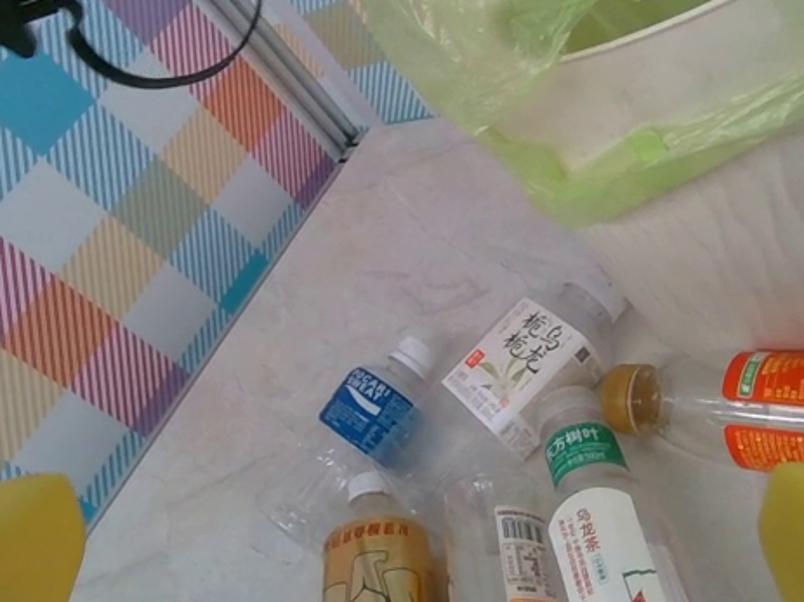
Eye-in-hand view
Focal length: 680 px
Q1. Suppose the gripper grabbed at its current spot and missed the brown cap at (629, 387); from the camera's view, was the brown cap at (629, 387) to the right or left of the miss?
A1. right

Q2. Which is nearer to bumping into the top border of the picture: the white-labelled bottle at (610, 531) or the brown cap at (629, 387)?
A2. the brown cap

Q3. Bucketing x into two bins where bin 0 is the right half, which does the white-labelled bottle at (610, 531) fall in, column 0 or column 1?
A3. column 0

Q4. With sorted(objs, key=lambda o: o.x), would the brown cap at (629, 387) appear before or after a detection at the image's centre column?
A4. after

